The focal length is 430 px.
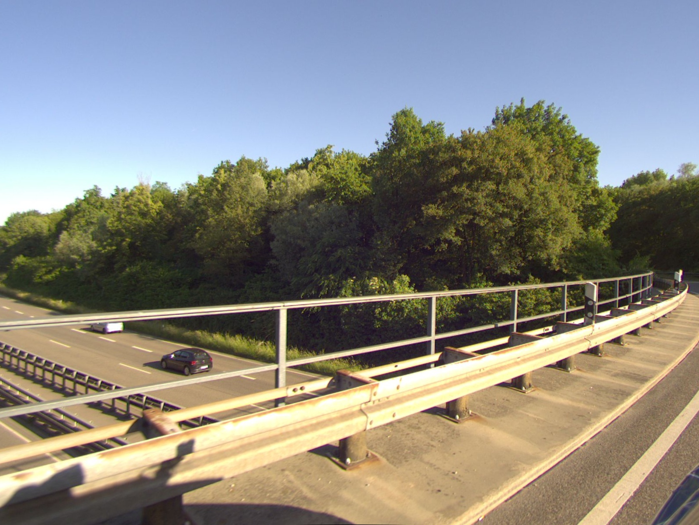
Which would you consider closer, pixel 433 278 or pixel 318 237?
pixel 433 278

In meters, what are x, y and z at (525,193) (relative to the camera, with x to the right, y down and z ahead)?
(11.79, -4.44, 28.94)

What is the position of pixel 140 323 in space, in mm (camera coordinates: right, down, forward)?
(-20865, 5830, 43437)

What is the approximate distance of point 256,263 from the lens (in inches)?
1921

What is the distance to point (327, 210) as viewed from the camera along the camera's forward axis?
38.1 m

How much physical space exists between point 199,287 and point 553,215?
34.5 meters

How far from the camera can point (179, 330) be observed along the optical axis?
128 ft

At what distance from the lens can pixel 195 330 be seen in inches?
1483

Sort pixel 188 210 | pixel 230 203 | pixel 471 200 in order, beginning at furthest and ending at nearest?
pixel 188 210 → pixel 230 203 → pixel 471 200

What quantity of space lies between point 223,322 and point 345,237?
15309 millimetres

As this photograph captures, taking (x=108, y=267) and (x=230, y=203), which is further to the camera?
(x=108, y=267)

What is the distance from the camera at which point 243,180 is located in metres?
51.4

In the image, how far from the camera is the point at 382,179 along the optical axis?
31311 millimetres

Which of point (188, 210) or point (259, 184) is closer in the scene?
point (259, 184)

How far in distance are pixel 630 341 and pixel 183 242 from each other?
49.4 m

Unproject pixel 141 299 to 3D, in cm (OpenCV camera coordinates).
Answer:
(-2366, 404, 4965)

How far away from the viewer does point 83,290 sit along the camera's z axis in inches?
2440

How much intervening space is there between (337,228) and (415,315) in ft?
40.8

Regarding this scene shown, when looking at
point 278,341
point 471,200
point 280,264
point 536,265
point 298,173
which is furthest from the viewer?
point 298,173

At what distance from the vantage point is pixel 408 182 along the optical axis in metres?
31.1

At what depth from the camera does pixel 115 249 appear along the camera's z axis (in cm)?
6000

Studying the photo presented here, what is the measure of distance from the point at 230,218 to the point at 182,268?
1368 centimetres

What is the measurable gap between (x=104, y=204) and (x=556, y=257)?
7198 cm
